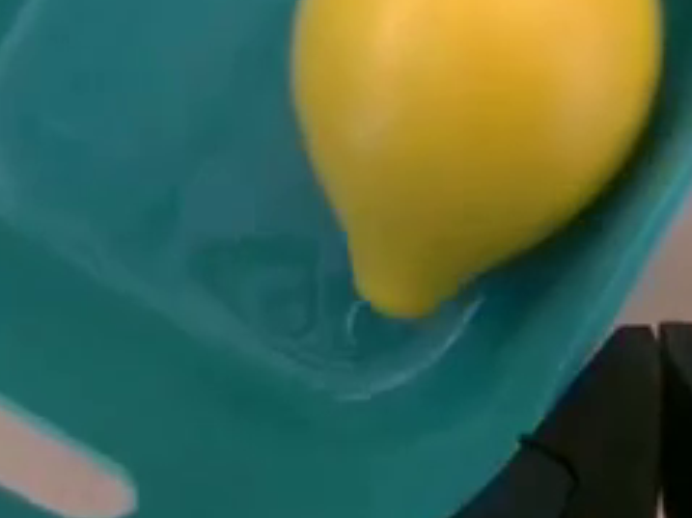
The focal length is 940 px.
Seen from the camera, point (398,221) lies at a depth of 12 centimeters.
